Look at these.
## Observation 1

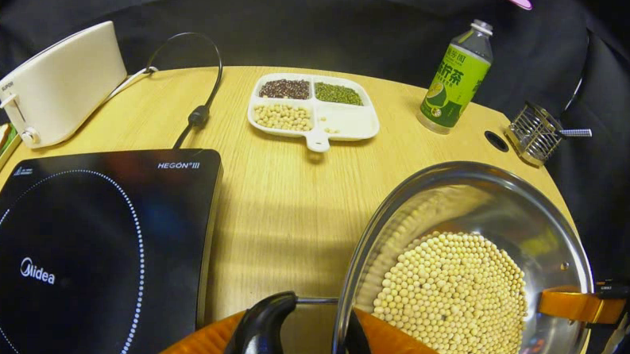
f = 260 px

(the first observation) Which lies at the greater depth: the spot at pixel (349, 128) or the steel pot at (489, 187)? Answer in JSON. {"result": "spot at pixel (349, 128)"}
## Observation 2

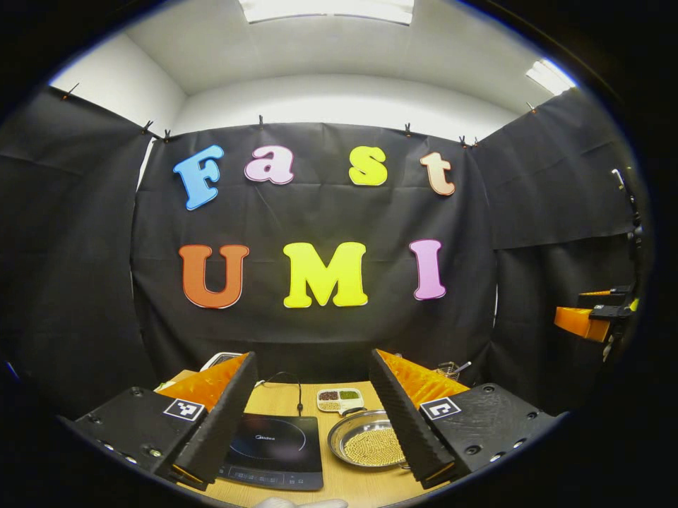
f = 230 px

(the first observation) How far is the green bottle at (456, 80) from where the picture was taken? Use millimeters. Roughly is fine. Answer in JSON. {"result_mm": 266}
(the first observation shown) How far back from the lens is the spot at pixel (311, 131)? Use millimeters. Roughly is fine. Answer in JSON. {"result_mm": 264}
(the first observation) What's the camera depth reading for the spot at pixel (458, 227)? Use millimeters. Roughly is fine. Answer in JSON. {"result_mm": 201}
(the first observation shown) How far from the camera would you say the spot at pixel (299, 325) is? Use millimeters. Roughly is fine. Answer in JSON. {"result_mm": 147}
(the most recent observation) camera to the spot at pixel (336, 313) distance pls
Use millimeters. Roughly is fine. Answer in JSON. {"result_mm": 872}
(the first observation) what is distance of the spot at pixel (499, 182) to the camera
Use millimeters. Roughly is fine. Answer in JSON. {"result_mm": 174}
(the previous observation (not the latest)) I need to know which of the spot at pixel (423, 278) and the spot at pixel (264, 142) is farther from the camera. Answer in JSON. {"result": "spot at pixel (264, 142)"}
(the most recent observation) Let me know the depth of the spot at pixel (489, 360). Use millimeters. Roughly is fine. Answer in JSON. {"result_mm": 864}
